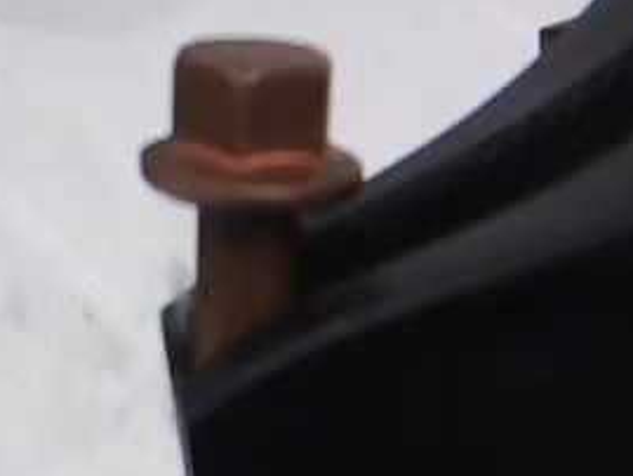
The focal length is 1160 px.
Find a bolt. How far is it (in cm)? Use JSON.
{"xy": [250, 121], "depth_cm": 8.5}
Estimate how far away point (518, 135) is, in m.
0.101
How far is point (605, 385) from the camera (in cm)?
8.8
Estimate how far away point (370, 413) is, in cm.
8.8
